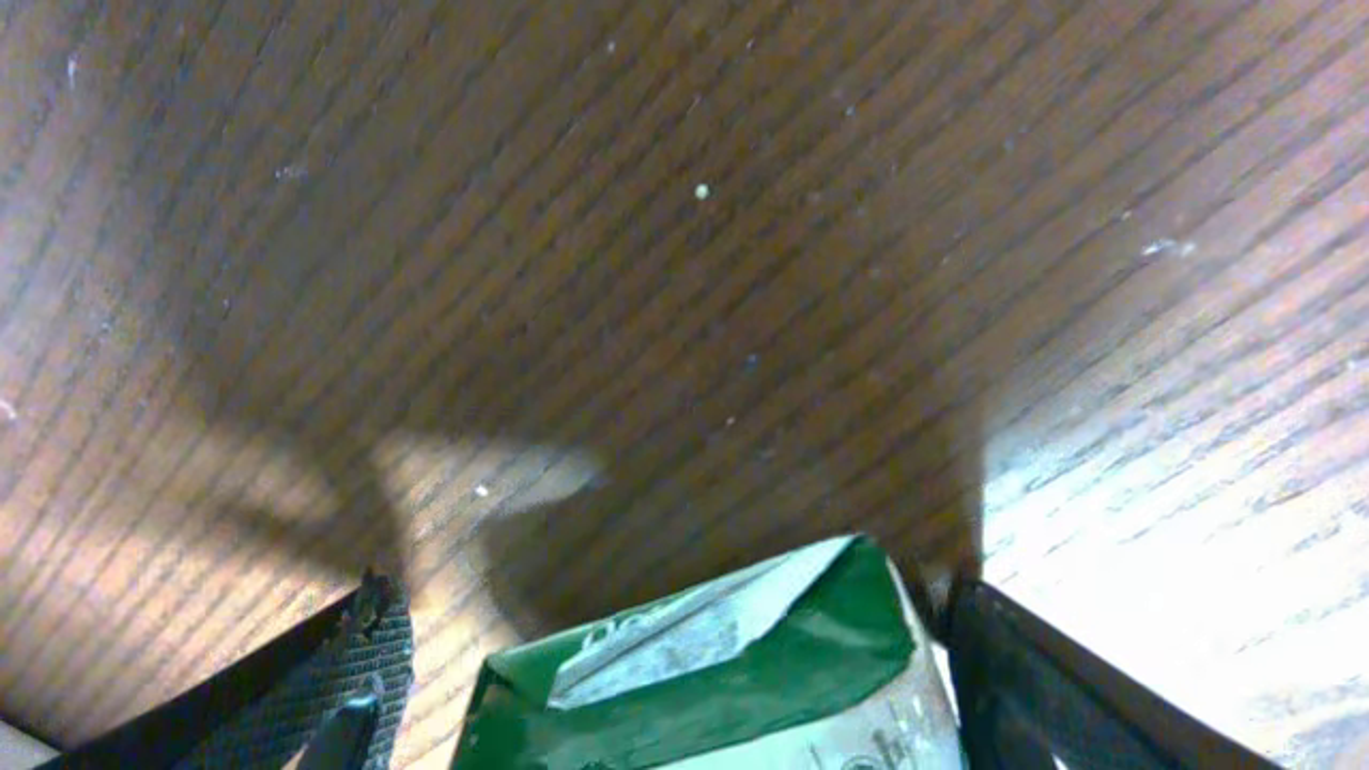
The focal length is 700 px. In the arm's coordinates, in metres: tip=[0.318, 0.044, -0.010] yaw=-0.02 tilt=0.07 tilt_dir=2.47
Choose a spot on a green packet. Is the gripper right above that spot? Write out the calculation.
Green packet: at (762, 672)
Where the gripper would land: (676, 636)
Error right in the image ≈ 0.011 m
Error up in the image ≈ 0.005 m (measured parallel to the ground, though from here the point appears below the landing spot)
Image right, in the arm's axes = (cos(yaw), sin(yaw)) = (cos(-0.02), sin(-0.02)) = (1.000, -0.020)
Image up, in the arm's axes = (-sin(yaw), cos(yaw)) = (0.020, 1.000)
Move = error right * image right + error up * image up = 0.011 * (1.000, -0.020) + 0.005 * (0.020, 1.000) = (0.011, 0.005) m
New position = tip + move = (0.318, 0.044) + (0.011, 0.005) = (0.329, 0.049) m
Length of the move = sqrt(0.011^2 + 0.005^2) = 0.012 m
Lined up (within 0.02 m)? 0.012 < 0.02, so yes
